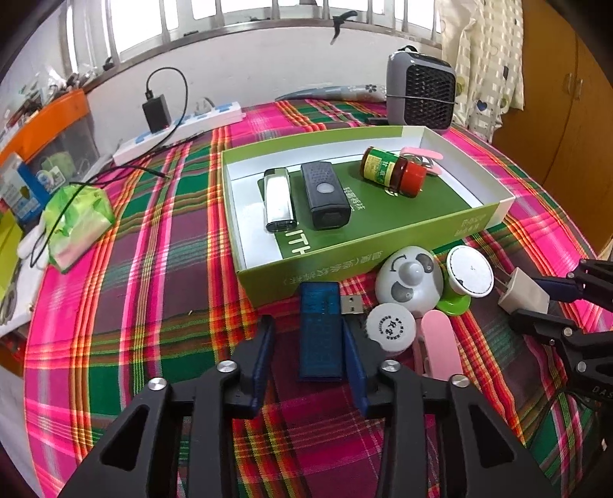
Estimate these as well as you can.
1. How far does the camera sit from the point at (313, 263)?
Roughly 118 mm from the viewpoint.
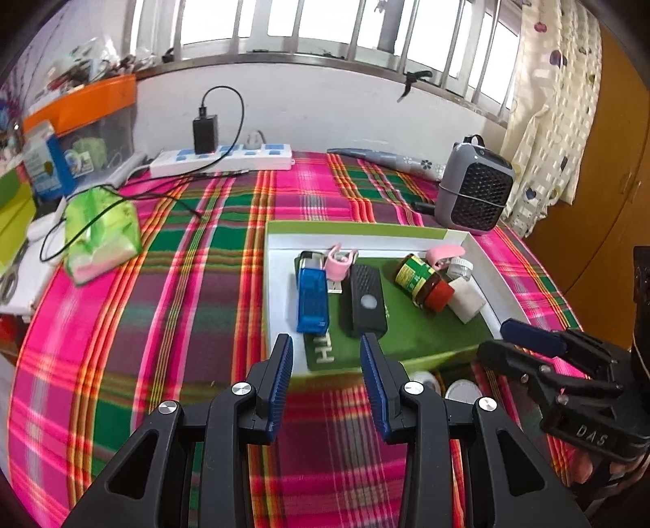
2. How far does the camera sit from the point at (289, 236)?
Roughly 236 mm from the viewpoint.
